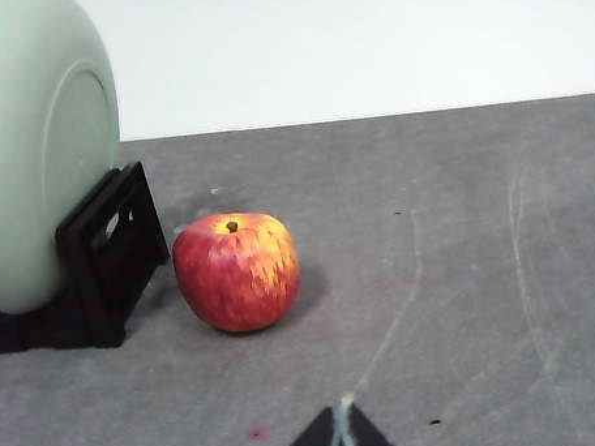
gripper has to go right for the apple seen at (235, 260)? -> No.
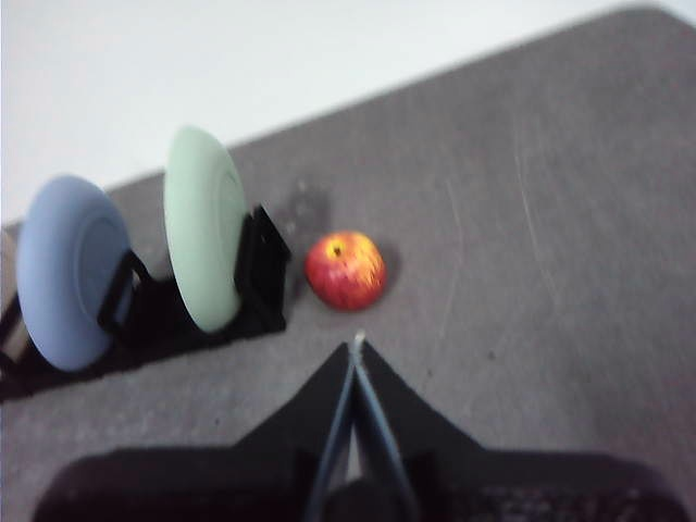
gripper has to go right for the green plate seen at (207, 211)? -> No.
